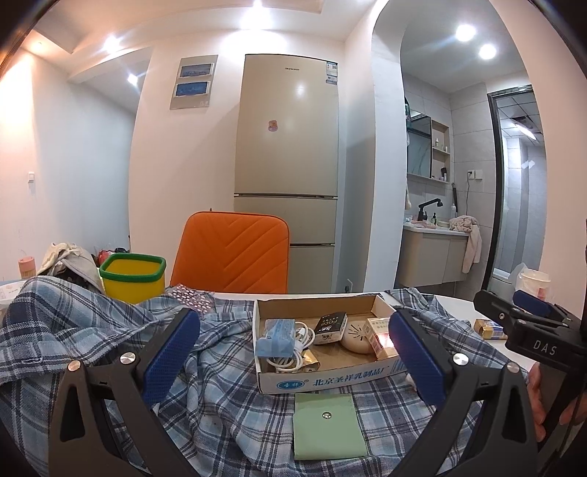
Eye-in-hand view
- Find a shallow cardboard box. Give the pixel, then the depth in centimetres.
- (323, 374), 22.6 cm
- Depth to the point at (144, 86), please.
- The camera sees the point at (144, 86) at a depth of 120.1 cm.
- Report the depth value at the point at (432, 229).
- The point at (432, 229) lies at roughly 133.5 cm from the camera.
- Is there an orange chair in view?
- Yes.
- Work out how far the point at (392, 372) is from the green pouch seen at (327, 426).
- The segment joining the point at (392, 372) and the green pouch seen at (327, 426) has a length of 12.5 cm.
